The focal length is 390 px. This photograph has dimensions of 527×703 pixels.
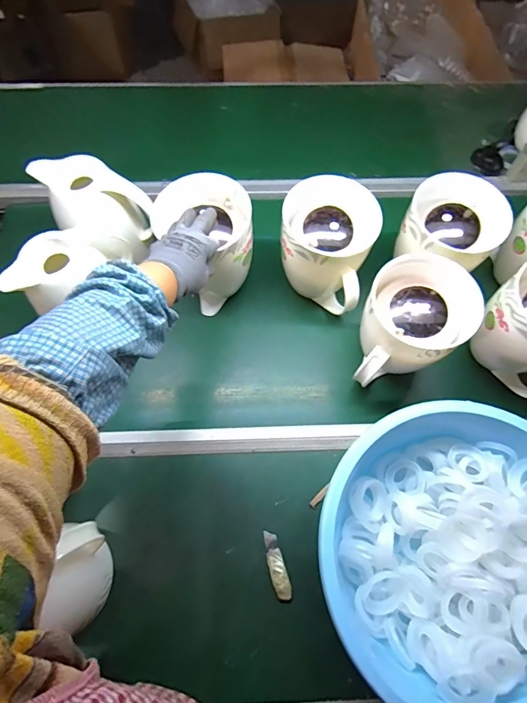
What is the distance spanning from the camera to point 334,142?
3.361 ft

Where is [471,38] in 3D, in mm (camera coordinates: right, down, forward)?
(744, -1120, 1407)

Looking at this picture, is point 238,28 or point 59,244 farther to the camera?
point 238,28

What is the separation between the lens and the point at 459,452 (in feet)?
1.928

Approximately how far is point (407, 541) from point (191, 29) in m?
2.476

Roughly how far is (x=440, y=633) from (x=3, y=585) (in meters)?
0.513

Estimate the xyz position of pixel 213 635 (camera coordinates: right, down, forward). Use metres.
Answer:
(-0.069, 0.389, 0.539)

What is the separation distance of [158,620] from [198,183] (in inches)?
24.80

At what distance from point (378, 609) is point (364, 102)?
1064 mm

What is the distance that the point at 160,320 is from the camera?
0.433m

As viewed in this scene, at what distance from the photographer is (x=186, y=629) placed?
53.5 centimetres

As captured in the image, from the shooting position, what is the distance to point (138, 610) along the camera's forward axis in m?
0.538

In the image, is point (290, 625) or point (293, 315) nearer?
point (290, 625)

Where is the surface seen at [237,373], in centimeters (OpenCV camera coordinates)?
(-5.1, 4.3, 78.3)

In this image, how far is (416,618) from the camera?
0.515 m

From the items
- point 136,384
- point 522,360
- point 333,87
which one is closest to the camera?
point 522,360

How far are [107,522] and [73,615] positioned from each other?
120 millimetres

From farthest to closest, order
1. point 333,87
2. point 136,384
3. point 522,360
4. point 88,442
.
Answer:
point 333,87
point 136,384
point 522,360
point 88,442

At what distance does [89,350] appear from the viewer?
0.333 metres

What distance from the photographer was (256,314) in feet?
2.537

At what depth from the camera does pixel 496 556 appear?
532 millimetres

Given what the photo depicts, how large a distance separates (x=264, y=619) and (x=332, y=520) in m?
0.208

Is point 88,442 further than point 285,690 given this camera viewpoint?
No
